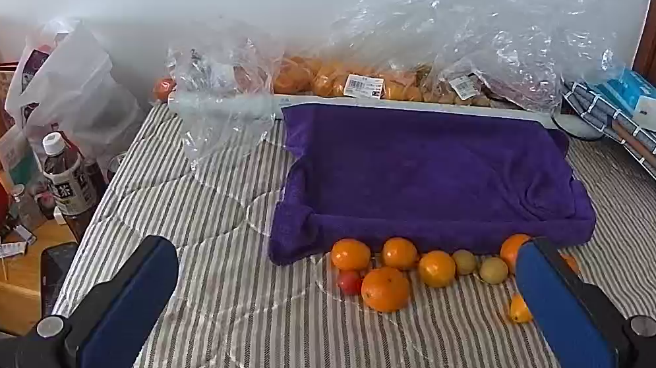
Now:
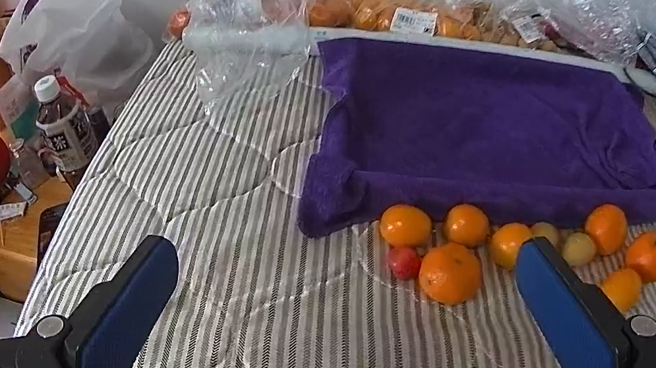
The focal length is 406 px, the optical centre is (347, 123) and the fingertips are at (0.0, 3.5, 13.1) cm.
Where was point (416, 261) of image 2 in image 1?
[359, 281]
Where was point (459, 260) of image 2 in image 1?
[391, 279]
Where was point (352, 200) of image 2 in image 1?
[309, 237]
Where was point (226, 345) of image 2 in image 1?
[217, 345]
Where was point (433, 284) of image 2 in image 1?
[371, 297]
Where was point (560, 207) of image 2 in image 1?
[479, 237]
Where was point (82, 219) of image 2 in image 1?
[95, 255]
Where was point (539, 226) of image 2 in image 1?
[459, 253]
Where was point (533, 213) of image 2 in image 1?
[455, 243]
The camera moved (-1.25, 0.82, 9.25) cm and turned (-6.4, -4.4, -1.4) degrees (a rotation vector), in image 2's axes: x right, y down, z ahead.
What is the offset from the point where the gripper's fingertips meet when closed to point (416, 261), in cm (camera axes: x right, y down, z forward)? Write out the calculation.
Match in image 1: (359, 281)
Lens distortion: too large to triangulate
Depth ≈ 25.8 cm
Right of the camera ≈ 4.6 cm
Down from the camera ≈ 9.3 cm
Offset = (right, down, depth) - fingertips = (4.6, 9.3, 25.8) - (0.0, 3.5, 13.1) = (4.6, 5.8, 12.7) cm
Between the fingers? no
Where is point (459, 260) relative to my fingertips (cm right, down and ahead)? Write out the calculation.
Match in image 1: (391, 279)
Lens distortion: too large to triangulate
Depth ≈ 24.2 cm
Right of the camera ≈ 7.1 cm
Down from the camera ≈ 8.7 cm
Offset = (right, down, depth) - fingertips = (7.1, 8.7, 24.2) - (0.0, 3.5, 13.1) = (7.1, 5.2, 11.1) cm
Between the fingers? no
